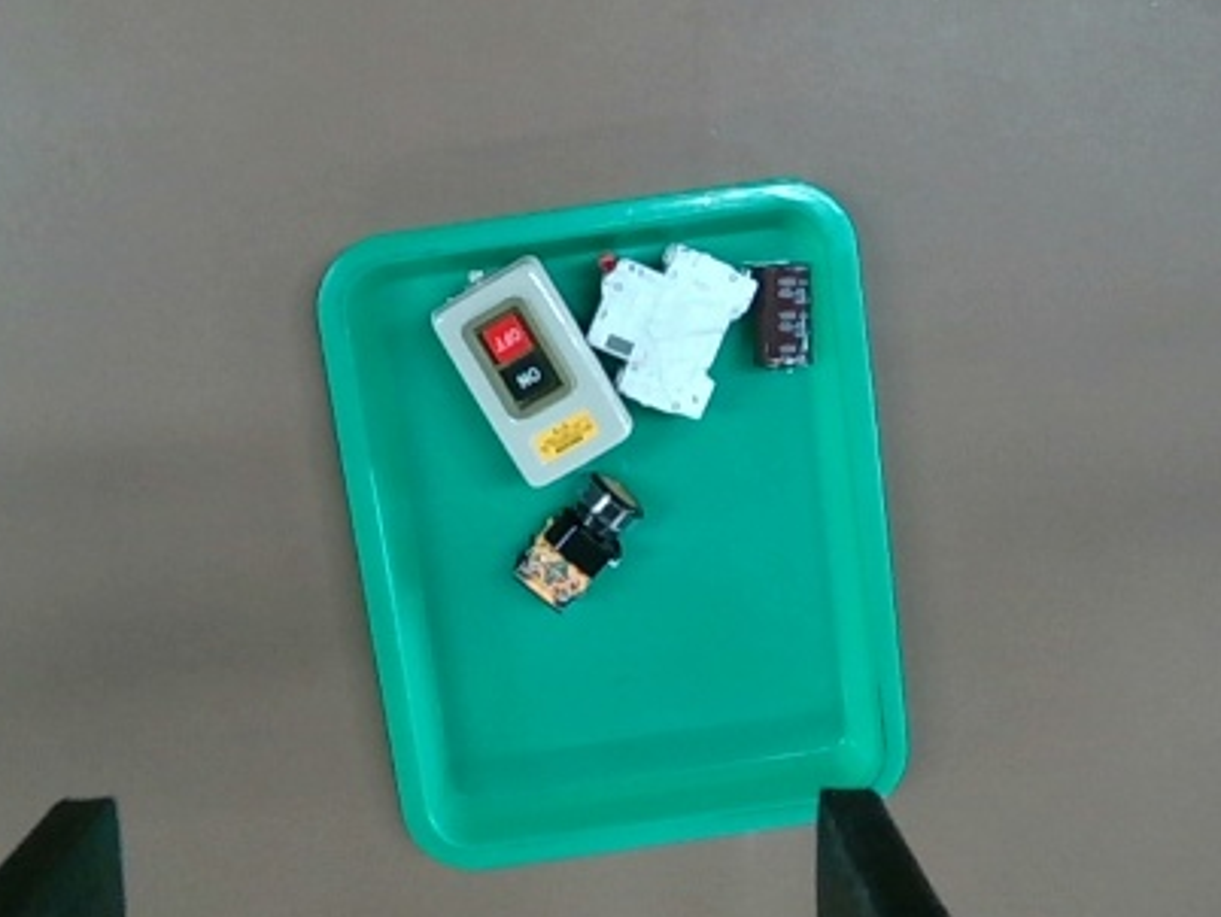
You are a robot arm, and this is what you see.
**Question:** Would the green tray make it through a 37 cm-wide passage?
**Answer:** Yes.

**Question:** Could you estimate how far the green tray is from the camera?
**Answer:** I'd estimate 62.6 cm.

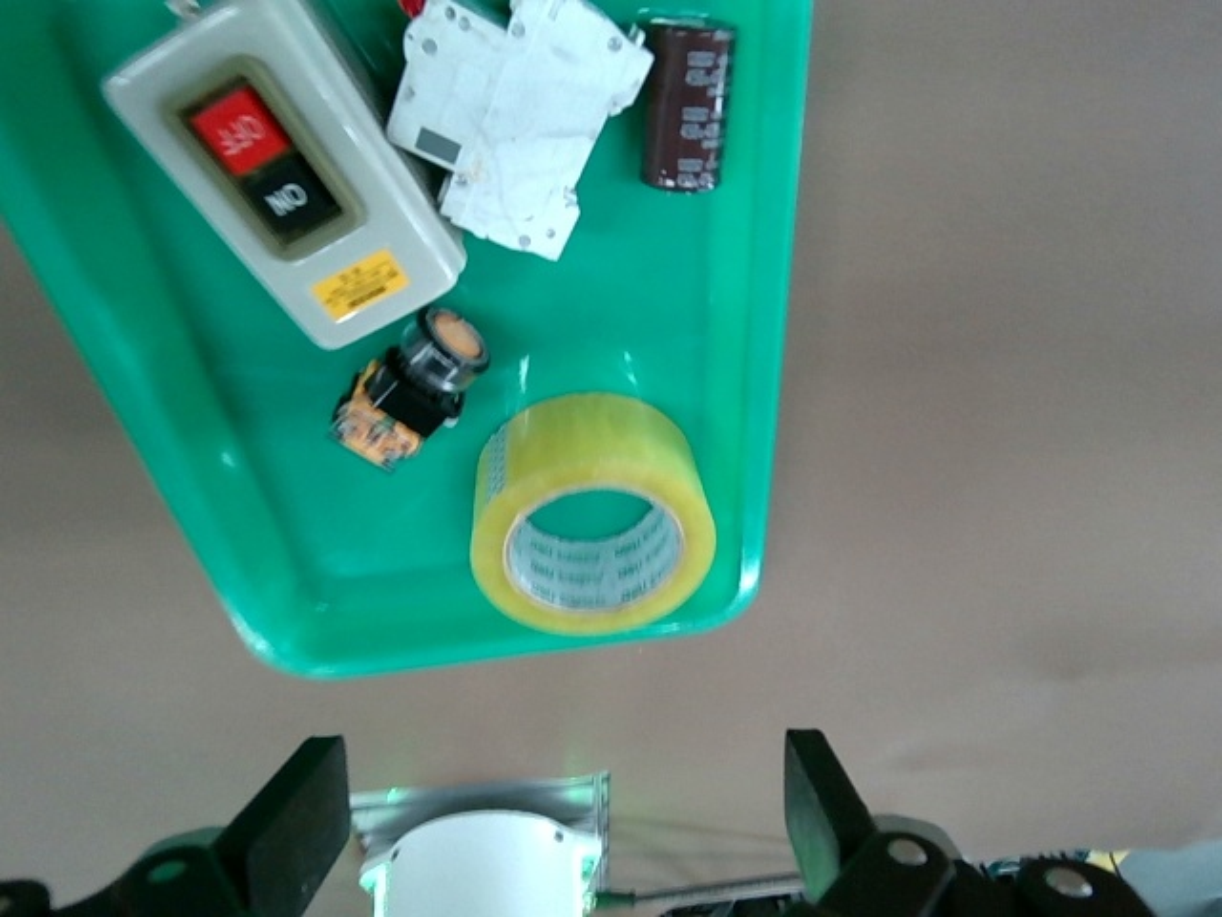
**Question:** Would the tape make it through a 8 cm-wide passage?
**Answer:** No.

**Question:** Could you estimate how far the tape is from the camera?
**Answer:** I'd estimate 31.1 cm.

